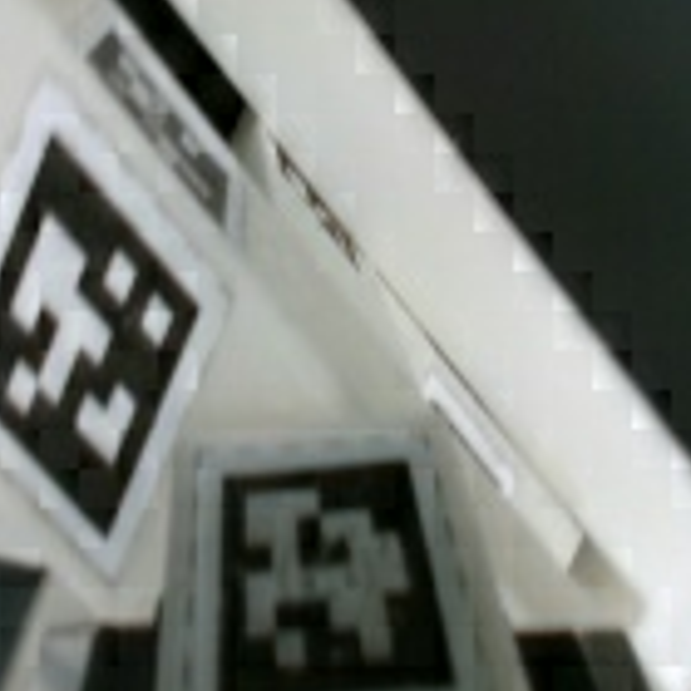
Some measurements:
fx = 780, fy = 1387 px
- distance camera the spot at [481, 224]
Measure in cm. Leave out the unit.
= 16.8
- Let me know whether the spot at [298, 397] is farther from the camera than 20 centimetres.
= no
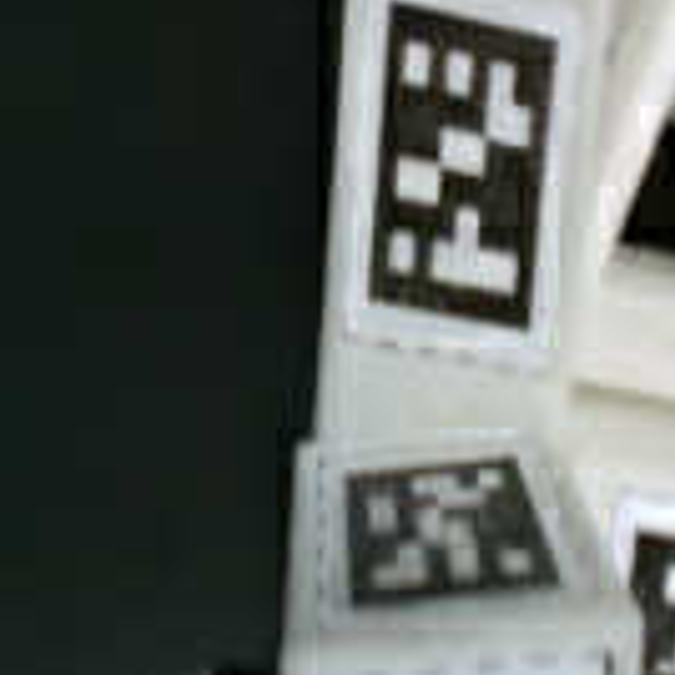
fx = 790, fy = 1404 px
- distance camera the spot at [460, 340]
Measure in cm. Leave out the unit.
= 11.7
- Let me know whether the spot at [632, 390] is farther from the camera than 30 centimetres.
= no
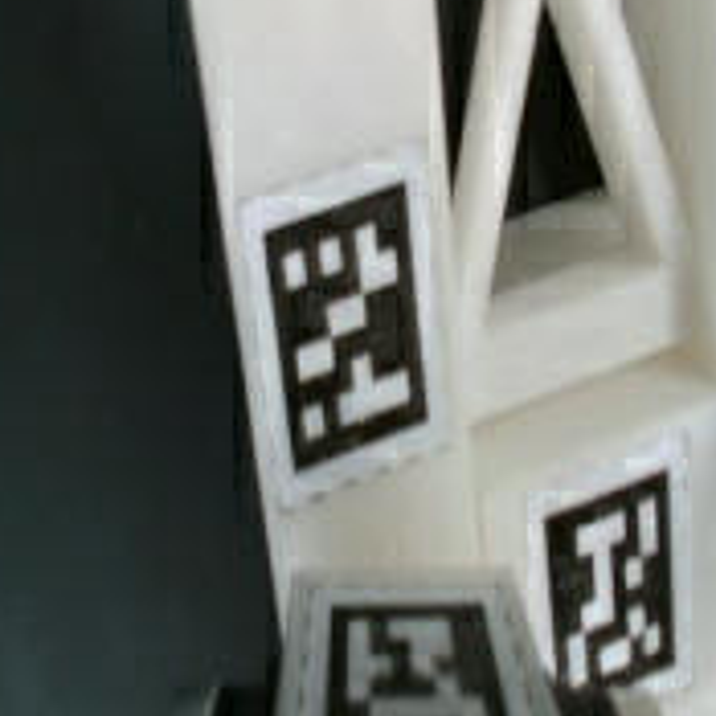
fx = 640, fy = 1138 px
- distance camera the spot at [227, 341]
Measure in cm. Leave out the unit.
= 19.2
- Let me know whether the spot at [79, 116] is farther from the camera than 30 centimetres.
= no
